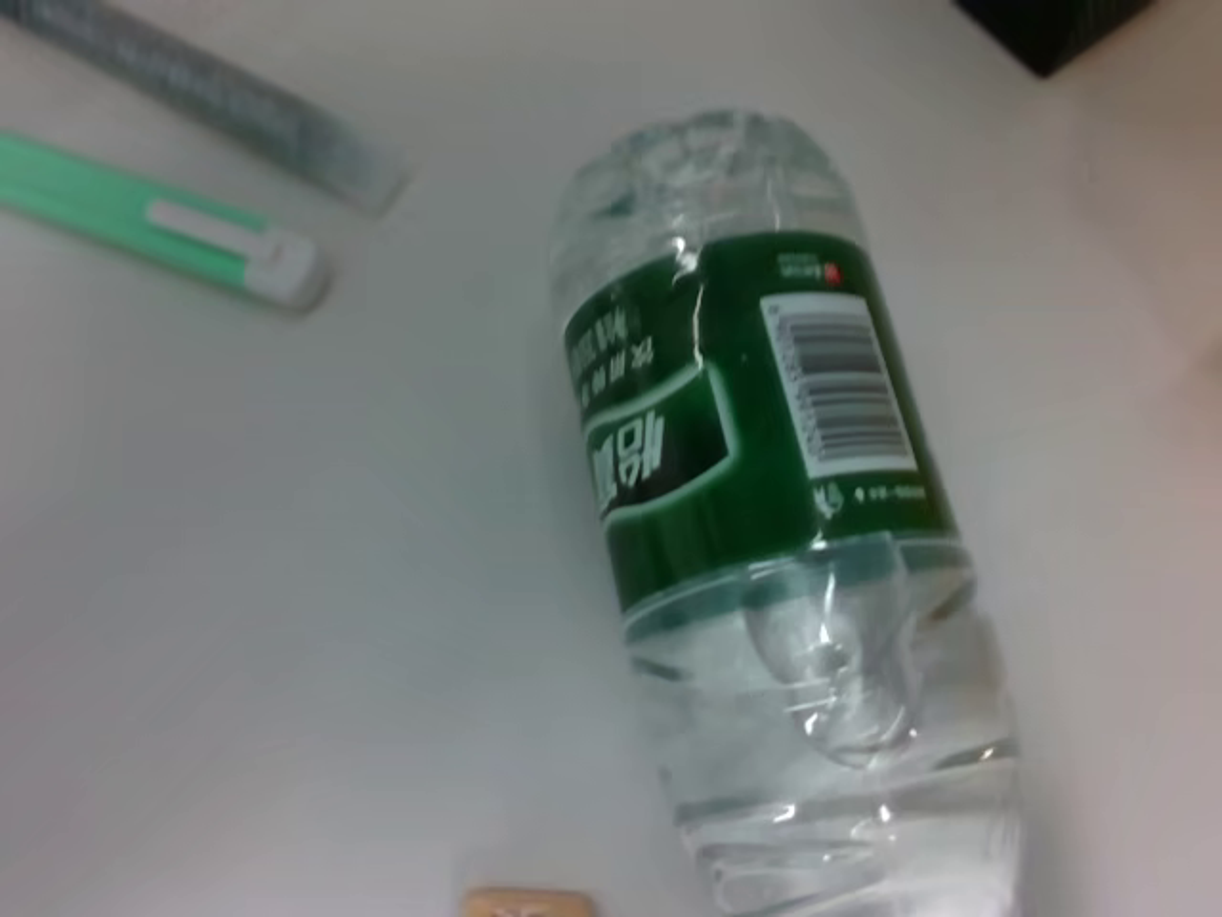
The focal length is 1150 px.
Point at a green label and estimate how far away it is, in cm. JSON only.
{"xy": [753, 425], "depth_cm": 17.7}
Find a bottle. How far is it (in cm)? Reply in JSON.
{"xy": [816, 663], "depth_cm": 17.0}
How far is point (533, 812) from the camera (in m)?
0.22
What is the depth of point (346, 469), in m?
0.24
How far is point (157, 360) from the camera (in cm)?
25.2
